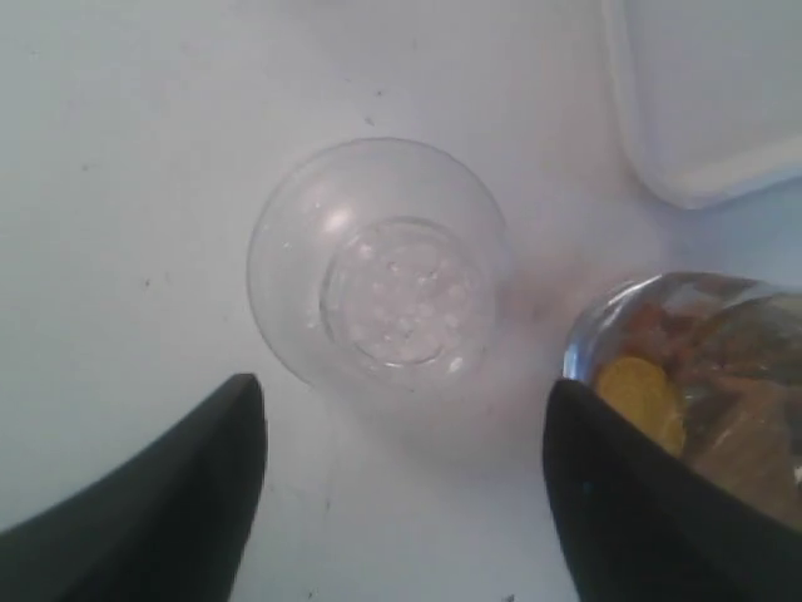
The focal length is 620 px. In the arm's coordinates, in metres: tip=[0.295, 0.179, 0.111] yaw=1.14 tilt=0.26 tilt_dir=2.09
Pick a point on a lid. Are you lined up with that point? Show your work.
Lid: at (382, 270)
Where the gripper would land: (355, 326)
Gap right in the picture: about 0.009 m
Gap up in the picture: about 0.021 m
Picture right, in the arm's axes = (cos(yaw), sin(yaw)) = (cos(1.14), sin(1.14)) = (0.418, 0.909)
Picture up, in the arm's axes = (-sin(yaw), cos(yaw)) = (-0.909, 0.418)
Move = gap right * picture right + gap up * picture up = 0.009 * (0.418, 0.909) + 0.021 * (-0.909, 0.418) = (-0.015, 0.017) m
New position = tip + move = (0.295, 0.179) + (-0.015, 0.017) = (0.280, 0.196) m
Distance to move = sqrt((-0.015)^2 + 0.017^2) = 0.023 m
Lined up (within 0.02 m)? 0.023 >= 0.02, so no
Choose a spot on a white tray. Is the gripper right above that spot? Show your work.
White tray: at (722, 100)
Where the gripper would land: (355, 326)
Gap right in the picture: about 0.132 m
Gap up in the picture: about 0.083 m
Picture right, in the arm's axes = (cos(yaw), sin(yaw)) = (cos(1.14), sin(1.14)) = (0.418, 0.909)
Picture up, in the arm's axes = (-sin(yaw), cos(yaw)) = (-0.909, 0.418)
Move = gap right * picture right + gap up * picture up = 0.132 * (0.418, 0.909) + 0.083 * (-0.909, 0.418) = (-0.020, 0.155) m
New position = tip + move = (0.295, 0.179) + (-0.020, 0.155) = (0.275, 0.334) m
Distance to move = sqrt((-0.020)^2 + 0.155^2) = 0.156 m
Lined up (within 0.02 m)? 0.156 >= 0.02, so no
